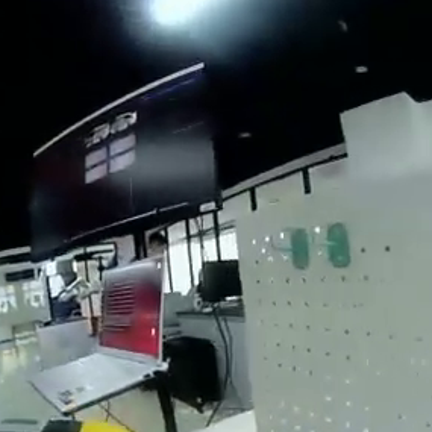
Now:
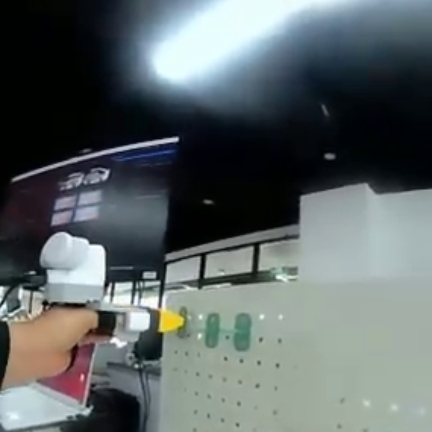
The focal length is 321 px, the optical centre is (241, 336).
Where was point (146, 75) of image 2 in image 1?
[146, 25]
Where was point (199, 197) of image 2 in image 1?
[235, 132]
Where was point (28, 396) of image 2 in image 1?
[98, 363]
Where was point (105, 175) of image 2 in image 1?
[132, 118]
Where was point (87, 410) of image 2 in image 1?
[164, 364]
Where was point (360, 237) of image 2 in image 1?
[409, 147]
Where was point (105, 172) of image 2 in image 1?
[132, 115]
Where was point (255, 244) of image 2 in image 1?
[303, 169]
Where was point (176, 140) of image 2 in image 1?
[201, 66]
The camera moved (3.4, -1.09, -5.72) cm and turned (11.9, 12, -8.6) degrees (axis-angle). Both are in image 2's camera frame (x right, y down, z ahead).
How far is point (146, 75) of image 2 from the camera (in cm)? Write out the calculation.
In image 1: (146, 25)
Lens distortion: too large to triangulate
Estimated depth ≈ 171.1 cm
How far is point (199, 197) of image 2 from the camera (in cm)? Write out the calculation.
In image 1: (235, 132)
Lens distortion: too large to triangulate
Estimated depth ≈ 343.3 cm
